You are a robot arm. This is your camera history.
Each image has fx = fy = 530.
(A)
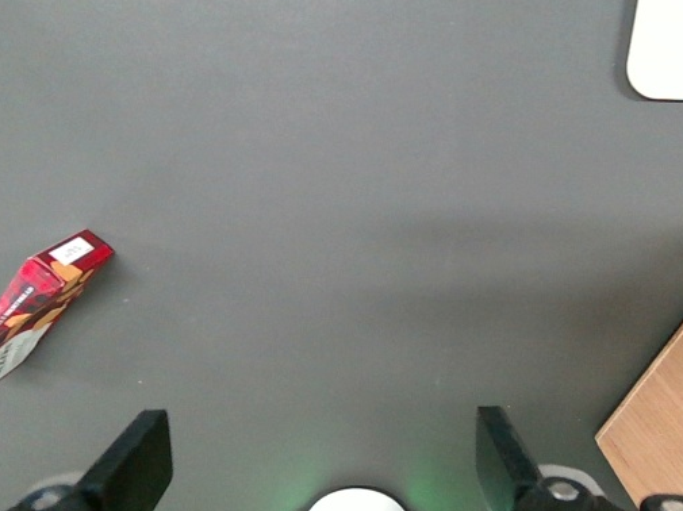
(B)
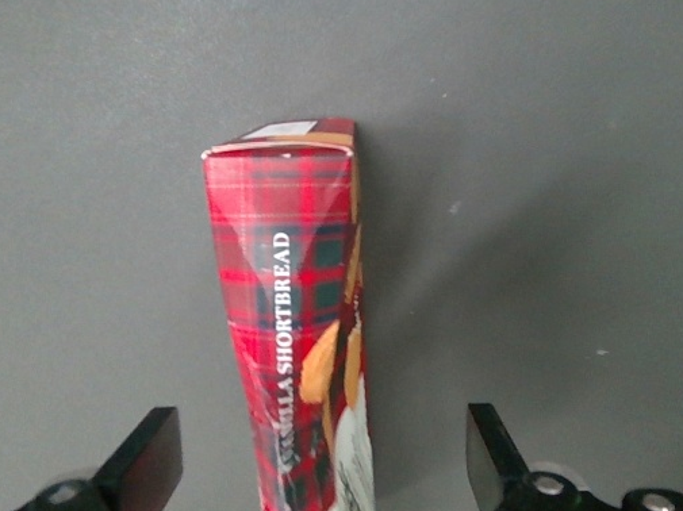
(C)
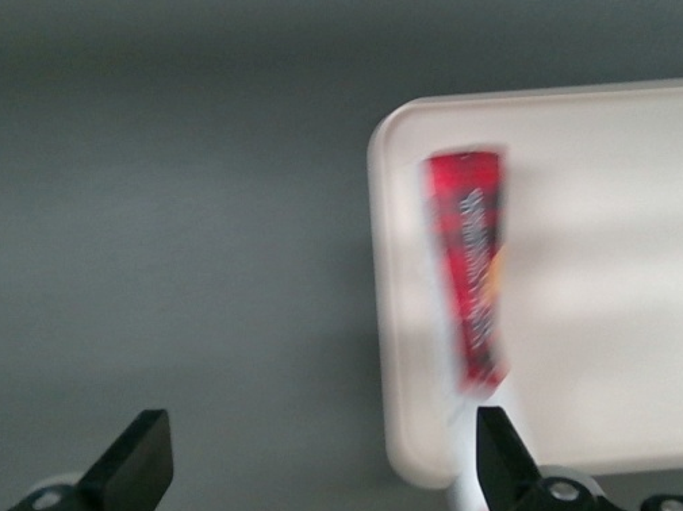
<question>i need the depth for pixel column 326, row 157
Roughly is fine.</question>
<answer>around 37 cm</answer>
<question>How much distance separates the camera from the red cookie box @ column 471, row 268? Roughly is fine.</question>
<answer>around 27 cm</answer>
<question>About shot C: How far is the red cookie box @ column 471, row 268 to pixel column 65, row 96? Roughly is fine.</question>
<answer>around 30 cm</answer>
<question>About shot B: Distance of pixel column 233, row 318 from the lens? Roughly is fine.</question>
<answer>around 15 cm</answer>
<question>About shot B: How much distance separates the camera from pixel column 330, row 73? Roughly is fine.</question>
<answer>around 24 cm</answer>
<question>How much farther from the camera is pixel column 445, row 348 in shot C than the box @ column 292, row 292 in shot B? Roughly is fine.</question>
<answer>15 cm</answer>
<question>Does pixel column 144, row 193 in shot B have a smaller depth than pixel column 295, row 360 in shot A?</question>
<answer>yes</answer>
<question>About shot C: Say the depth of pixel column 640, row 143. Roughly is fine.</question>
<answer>around 36 cm</answer>
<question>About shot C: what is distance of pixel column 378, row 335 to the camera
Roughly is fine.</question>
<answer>around 38 cm</answer>
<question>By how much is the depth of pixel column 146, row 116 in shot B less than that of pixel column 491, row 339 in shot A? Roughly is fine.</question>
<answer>38 cm</answer>
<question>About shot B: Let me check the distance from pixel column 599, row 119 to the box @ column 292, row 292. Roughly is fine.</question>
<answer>around 18 cm</answer>
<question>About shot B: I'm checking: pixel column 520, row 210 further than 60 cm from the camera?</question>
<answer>no</answer>
